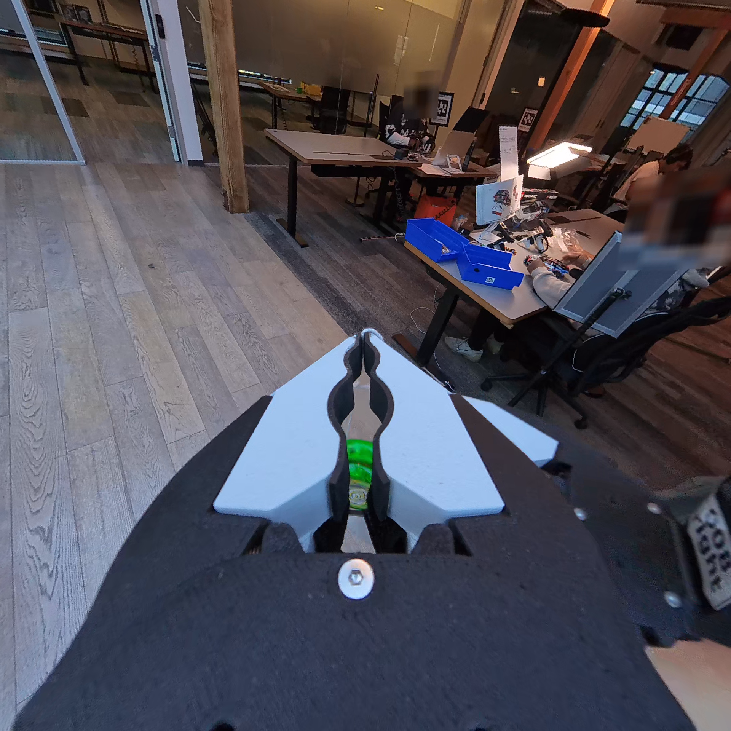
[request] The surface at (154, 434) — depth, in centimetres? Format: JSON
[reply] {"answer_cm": 138.4}
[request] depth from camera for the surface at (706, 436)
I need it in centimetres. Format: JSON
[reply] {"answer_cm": 212.3}
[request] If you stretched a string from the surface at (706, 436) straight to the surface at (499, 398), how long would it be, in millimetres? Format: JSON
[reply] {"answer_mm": 1531}
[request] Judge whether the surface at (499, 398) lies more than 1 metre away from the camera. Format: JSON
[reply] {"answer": true}
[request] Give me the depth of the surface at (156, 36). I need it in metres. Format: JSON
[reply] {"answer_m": 2.877}
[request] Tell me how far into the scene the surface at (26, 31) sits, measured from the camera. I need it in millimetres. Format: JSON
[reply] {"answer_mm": 2432}
